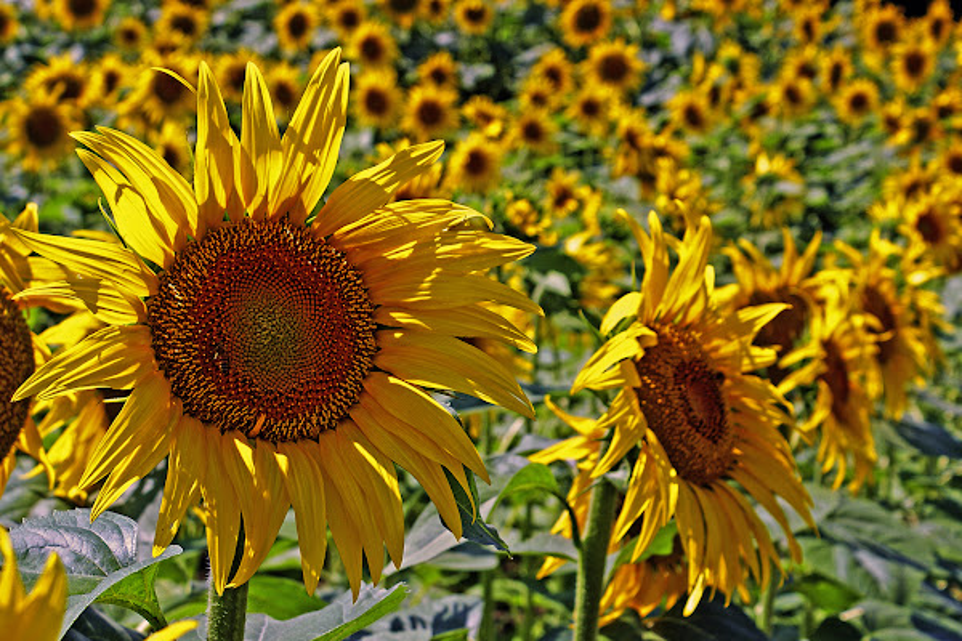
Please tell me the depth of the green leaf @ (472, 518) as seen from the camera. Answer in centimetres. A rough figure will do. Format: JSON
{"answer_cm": 70}

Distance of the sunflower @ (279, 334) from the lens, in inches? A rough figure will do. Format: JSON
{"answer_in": 29}

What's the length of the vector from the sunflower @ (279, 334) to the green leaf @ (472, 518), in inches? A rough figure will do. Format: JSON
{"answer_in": 5}

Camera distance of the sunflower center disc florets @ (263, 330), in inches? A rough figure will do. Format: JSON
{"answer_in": 29}

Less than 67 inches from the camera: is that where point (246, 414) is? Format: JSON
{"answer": true}

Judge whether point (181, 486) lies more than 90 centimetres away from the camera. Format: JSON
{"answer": false}

